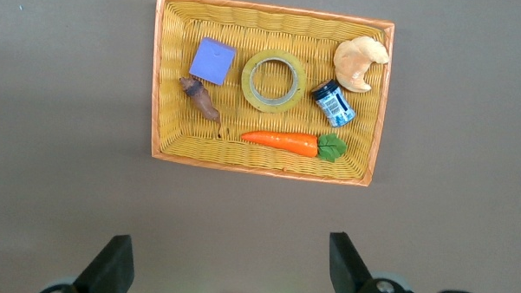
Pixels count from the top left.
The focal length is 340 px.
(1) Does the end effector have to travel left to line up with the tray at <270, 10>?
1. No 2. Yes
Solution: 1.
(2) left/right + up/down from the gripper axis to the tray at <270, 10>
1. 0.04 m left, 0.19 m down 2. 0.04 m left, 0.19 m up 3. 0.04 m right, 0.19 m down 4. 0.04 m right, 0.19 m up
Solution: 4.
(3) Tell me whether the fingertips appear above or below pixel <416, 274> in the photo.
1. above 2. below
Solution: 1.
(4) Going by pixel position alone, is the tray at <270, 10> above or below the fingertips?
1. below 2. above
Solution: 2.
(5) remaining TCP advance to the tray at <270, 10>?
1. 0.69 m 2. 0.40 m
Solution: 2.
